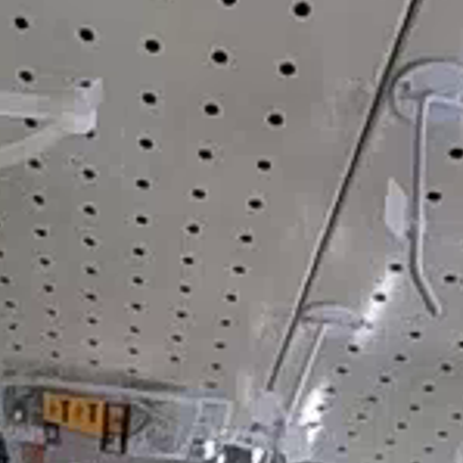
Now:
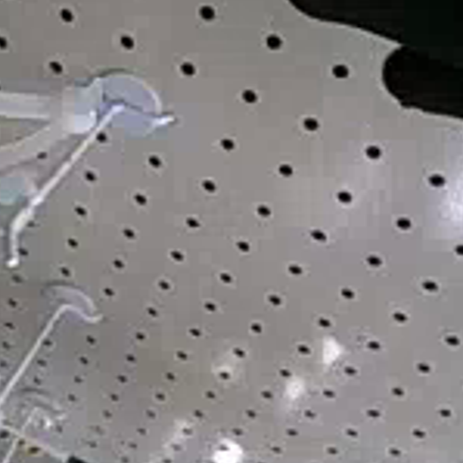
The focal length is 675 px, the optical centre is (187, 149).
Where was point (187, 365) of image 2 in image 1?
[9, 263]
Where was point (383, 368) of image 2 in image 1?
[165, 207]
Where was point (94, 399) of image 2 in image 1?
out of view
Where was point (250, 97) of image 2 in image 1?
out of view
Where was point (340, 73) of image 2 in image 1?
out of view
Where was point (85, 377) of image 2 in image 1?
out of view
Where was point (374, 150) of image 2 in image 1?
out of view
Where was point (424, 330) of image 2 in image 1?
[173, 152]
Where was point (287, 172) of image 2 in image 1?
out of view
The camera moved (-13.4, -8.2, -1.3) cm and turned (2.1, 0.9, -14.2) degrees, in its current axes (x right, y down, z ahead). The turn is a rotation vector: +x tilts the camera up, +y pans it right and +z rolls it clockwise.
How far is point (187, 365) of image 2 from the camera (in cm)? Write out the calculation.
Same point in image 1: (9, 263)
Lens distortion: small
With the camera's turn undone = (9, 263) rotated by (-2.1, -0.9, 14.2) degrees = (-29, 240)
Shift in x = -29 - 187 = -216 px
Pixels from centre = -29 - 187 = -216 px
Depth = (focal length × move right - pixels from centre × move ahead) / shift = (675 × (-13.4) - (-216) × (-1.3)) / (-216) = (-9045 - 280.8) / (-216) = -9325.8 / (-216) = 43.2 cm
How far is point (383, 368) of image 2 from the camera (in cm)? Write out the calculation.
Same point in image 1: (165, 207)
Lens distortion: small
With the camera's turn undone = (165, 207) rotated by (-2.1, -0.9, 14.2) degrees = (138, 223)
Shift in x = 138 - 383 = -245 px
Pixels from centre = 138 - 187 = -49 px
Depth = (focal length × move right - pixels from centre × move ahead) / shift = (675 × (-13.4) - (-49) × (-1.3)) / (-245) = (-9045 - 63.7) / (-245) = -9108.7 / (-245) = 37.2 cm
